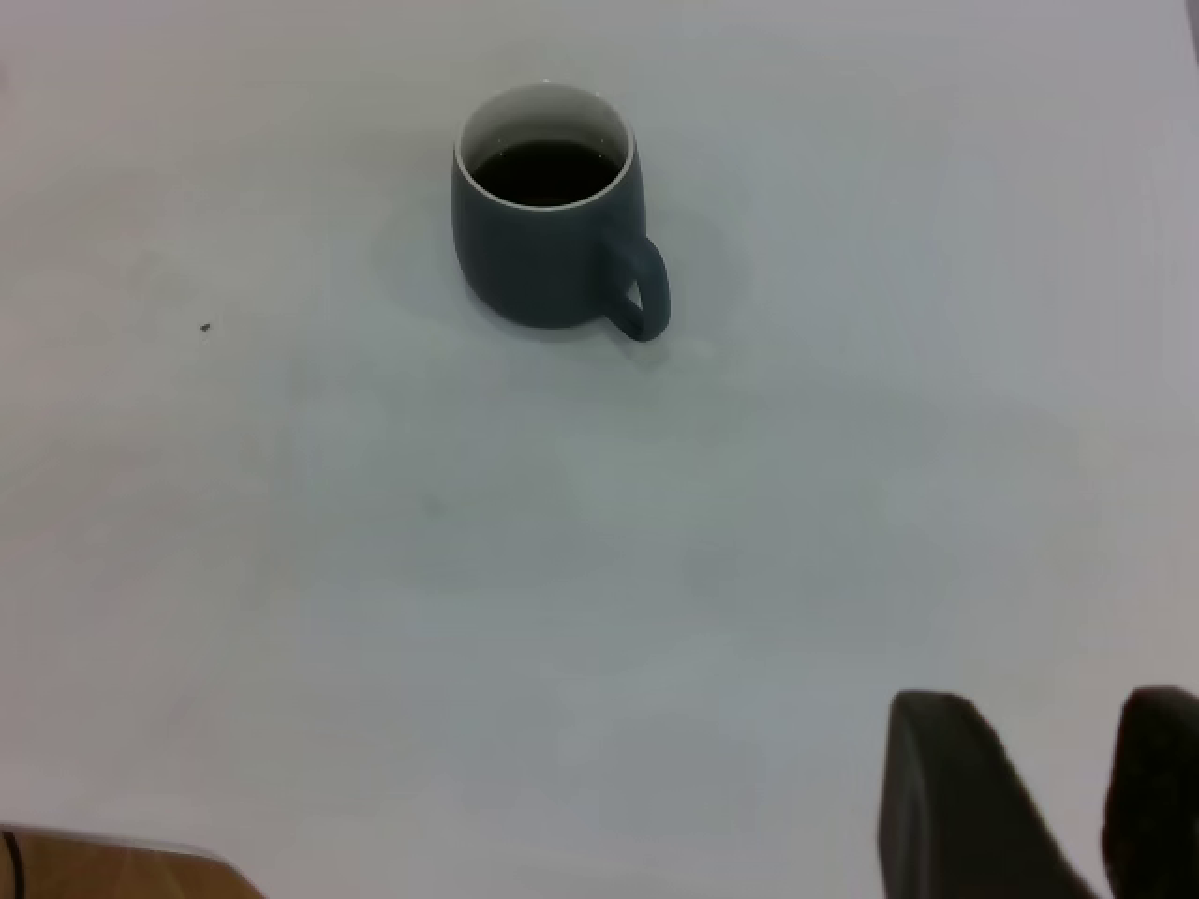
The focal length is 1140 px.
Compute the depth of the cup in camera coordinates. [inches] Number only.
19.9
How wide does the hand have to open to take the cup? [inches] Number only.
3.6
